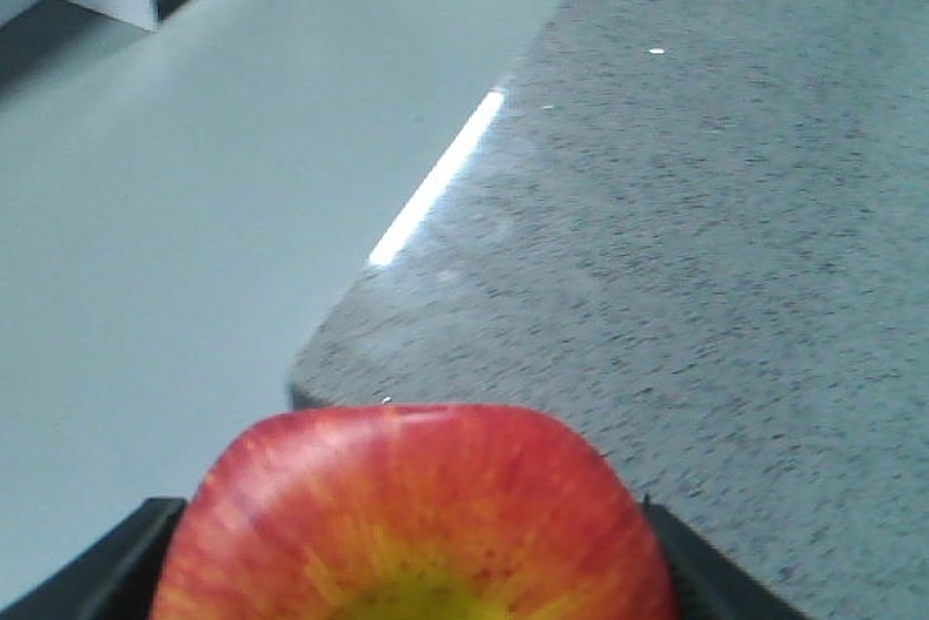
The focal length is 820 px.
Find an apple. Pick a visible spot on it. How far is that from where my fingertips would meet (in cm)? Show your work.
Where the fingertips would meet: at (411, 557), depth ≈ 12.0 cm
Apple: at (407, 532), depth ≈ 9.2 cm
Ahead = object depth − fingertip depth = 9.2 − 12.0 = -2.8 cm
Right of the fingertips ≈ 0.0 cm
Down from the fingertips ≈ -1.0 cm
Total distance = √(ahead² + right² + down²) = √((-2.8)² + 0.0² + (-1.0)²) = 3.0 cm
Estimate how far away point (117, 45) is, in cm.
190.4
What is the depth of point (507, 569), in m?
0.09
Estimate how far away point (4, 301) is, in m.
1.43
